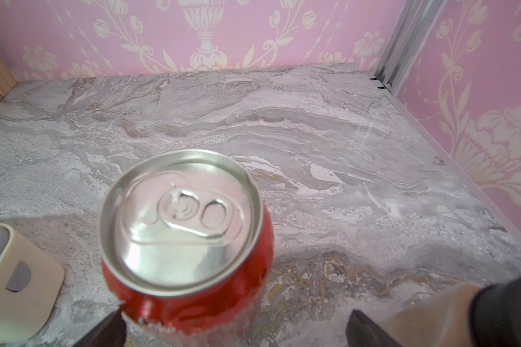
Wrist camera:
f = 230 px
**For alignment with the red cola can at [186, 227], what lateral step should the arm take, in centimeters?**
left by 1.5

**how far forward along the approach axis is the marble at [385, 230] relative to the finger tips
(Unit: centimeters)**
10.5

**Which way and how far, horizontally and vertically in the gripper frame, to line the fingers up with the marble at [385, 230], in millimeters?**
right by 134, down by 28

